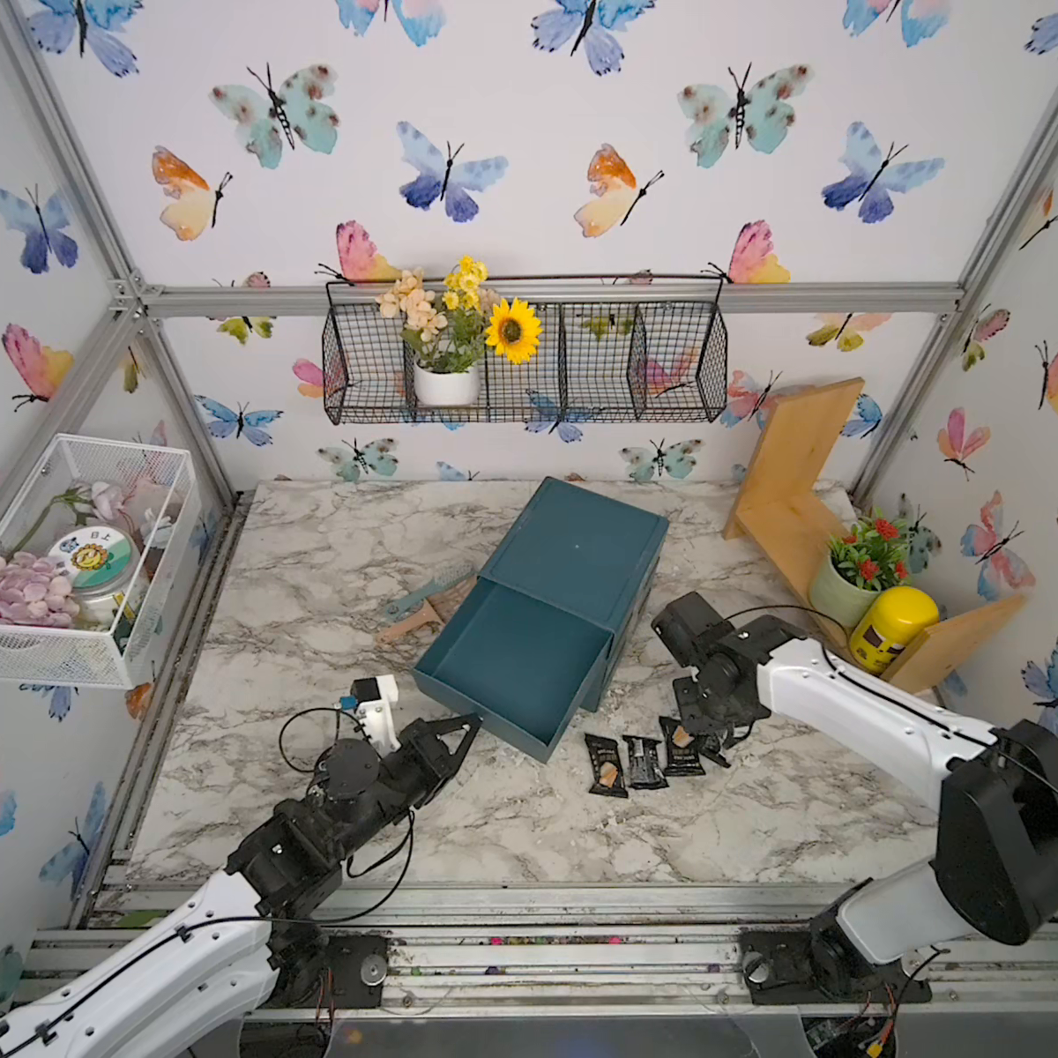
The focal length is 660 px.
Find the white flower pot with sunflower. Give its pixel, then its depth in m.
(459, 318), 0.875 m
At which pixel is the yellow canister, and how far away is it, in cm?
(897, 616), 84.2 cm
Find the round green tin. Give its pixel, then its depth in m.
(100, 559), 0.666 m
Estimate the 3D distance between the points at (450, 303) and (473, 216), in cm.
15.8
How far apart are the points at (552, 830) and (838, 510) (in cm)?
77.8
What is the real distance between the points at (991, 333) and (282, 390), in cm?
106.2
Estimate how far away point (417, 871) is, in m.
0.821
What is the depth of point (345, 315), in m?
0.951
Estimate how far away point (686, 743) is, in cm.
90.9
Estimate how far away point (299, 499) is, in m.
1.228
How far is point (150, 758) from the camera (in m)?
0.948
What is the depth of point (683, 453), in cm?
120.9
